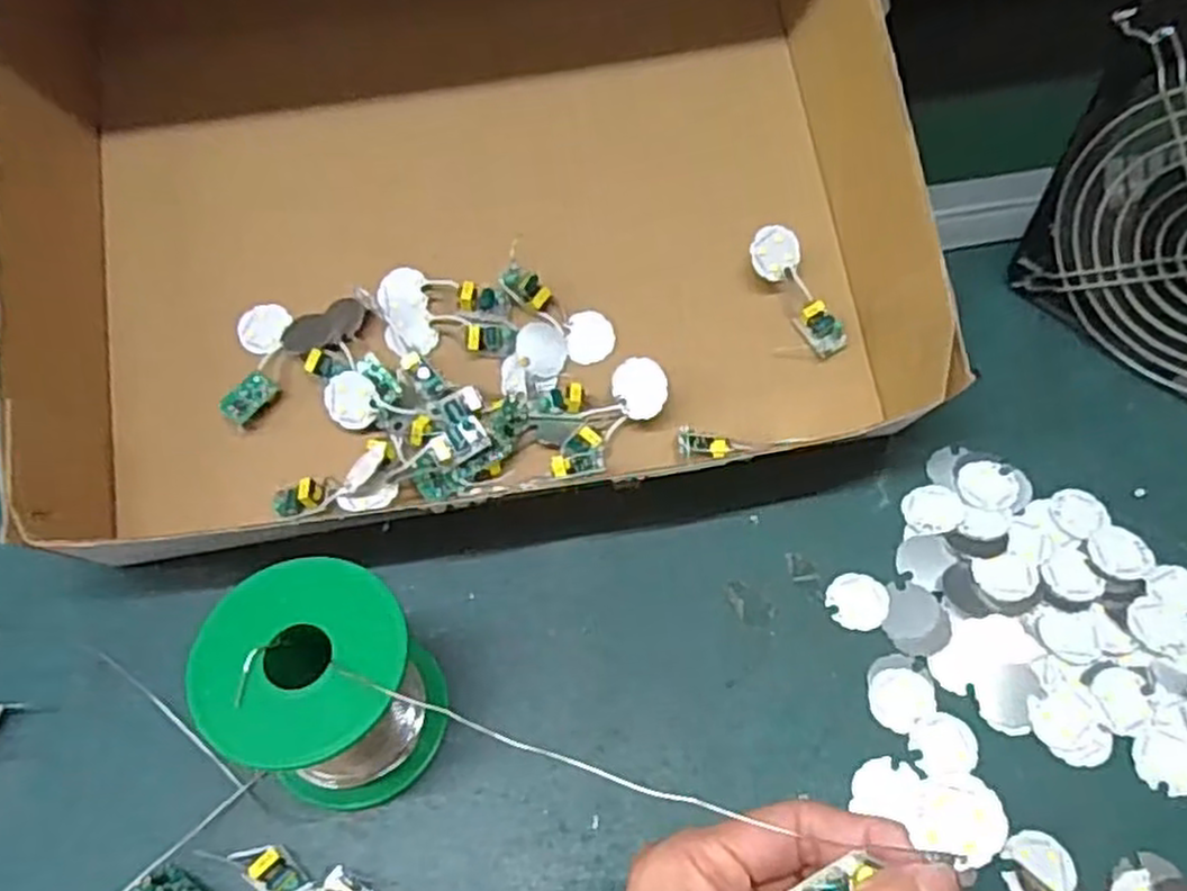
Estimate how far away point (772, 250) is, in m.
0.386
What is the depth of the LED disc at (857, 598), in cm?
34.5
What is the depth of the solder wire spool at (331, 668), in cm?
30.1
